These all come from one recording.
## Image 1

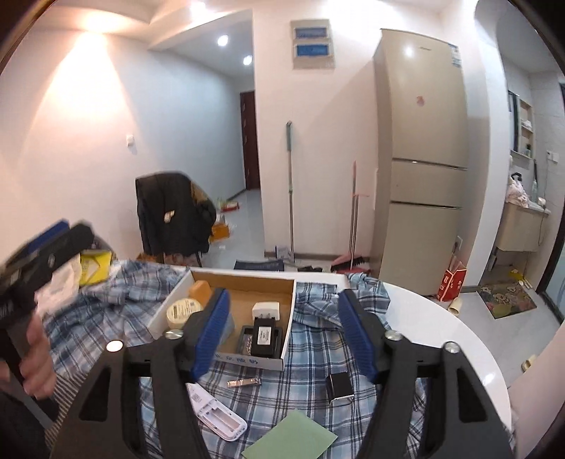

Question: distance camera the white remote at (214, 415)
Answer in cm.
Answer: 20.1

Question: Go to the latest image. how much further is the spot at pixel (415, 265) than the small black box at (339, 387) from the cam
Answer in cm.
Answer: 102.4

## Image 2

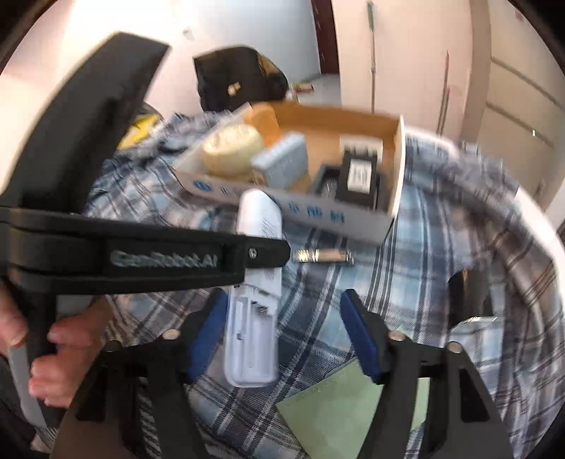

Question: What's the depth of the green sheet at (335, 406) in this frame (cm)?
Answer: 9.9

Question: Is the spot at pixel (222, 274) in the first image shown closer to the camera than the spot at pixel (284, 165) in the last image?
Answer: no

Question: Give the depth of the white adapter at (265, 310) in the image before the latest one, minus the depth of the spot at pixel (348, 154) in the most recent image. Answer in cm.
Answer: 15.9

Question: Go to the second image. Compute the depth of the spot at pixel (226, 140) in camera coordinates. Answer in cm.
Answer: 22.5

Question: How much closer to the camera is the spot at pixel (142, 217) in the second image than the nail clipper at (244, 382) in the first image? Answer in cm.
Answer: 4.0

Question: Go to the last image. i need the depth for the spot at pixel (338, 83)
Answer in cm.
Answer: 283.0

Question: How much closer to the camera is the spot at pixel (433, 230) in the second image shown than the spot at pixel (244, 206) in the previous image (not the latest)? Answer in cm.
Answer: 340.9

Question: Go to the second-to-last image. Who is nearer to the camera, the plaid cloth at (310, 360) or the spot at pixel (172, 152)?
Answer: plaid cloth at (310, 360)

